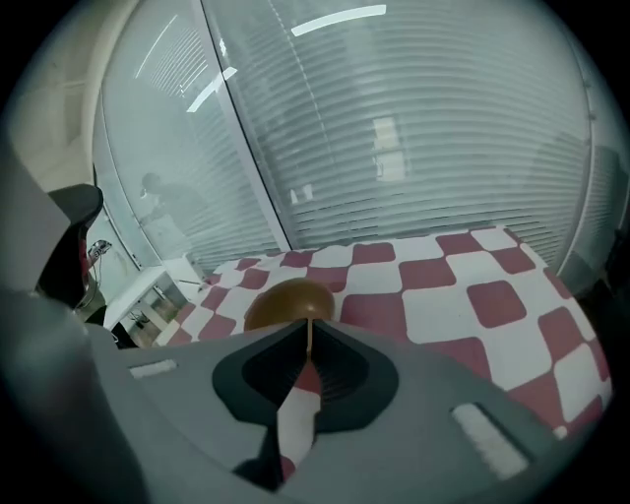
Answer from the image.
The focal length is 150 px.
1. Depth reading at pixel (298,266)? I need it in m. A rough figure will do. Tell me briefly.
Roughly 0.31 m.
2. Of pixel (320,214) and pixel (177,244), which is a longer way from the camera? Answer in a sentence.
Pixel (177,244), it's more distant.
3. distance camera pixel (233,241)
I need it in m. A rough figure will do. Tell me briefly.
0.47 m.
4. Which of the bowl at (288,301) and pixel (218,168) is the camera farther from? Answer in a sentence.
That would be pixel (218,168).
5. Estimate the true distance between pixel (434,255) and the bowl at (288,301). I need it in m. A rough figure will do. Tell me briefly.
Best guess: 0.25 m.
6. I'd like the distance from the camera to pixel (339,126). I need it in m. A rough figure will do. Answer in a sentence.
It's roughly 0.23 m from the lens.
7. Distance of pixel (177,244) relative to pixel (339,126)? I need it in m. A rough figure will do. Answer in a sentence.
I get 0.84 m.
